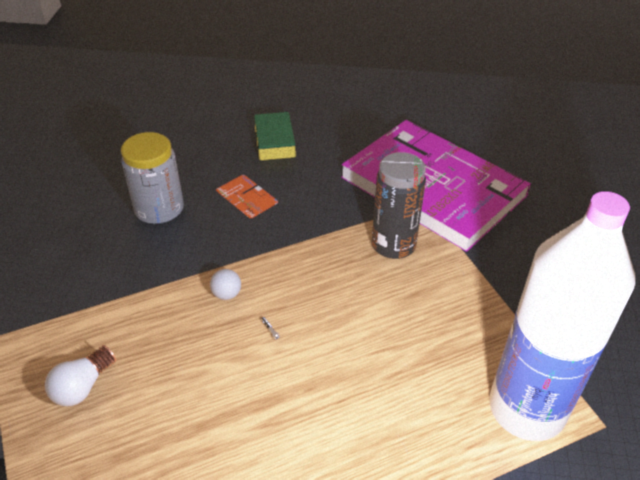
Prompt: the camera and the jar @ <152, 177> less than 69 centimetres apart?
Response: No

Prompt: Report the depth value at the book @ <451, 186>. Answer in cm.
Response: 102.0 centimetres

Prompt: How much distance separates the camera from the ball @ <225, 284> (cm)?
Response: 87.1 centimetres

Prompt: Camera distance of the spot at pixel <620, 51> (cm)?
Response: 265.2 centimetres

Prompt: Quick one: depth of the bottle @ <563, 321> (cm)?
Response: 61.7 centimetres

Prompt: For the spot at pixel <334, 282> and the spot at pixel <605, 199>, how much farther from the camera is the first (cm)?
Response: 34.8 centimetres

